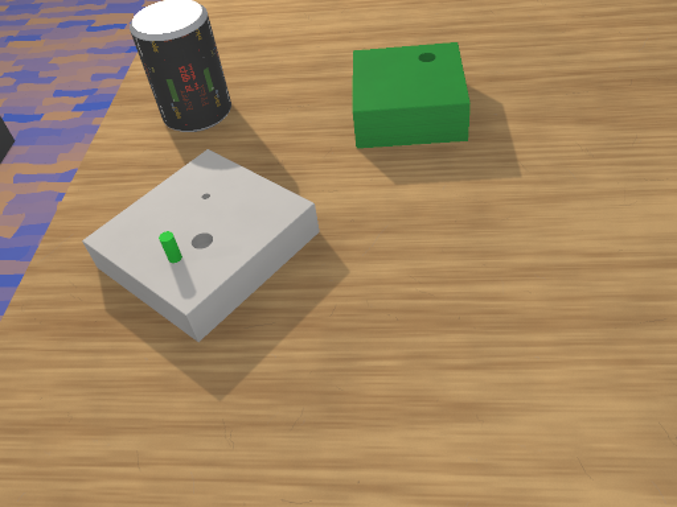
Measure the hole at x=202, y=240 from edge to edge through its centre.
0.017 m

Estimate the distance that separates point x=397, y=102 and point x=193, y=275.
0.248 m

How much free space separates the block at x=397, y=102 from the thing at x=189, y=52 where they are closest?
0.132 m

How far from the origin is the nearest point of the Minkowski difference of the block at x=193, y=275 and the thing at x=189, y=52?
0.075 m

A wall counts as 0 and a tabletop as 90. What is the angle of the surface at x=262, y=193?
90 degrees

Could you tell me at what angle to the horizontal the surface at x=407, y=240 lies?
0 degrees

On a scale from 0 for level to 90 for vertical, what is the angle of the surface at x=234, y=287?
90 degrees

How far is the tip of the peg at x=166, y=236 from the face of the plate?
0.024 m

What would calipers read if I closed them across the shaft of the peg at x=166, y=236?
0.011 m

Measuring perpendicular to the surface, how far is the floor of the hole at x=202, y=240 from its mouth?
0.012 m

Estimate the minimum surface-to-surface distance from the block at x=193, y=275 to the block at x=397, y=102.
0.104 m

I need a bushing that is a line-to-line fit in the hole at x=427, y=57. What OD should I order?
0.017 m

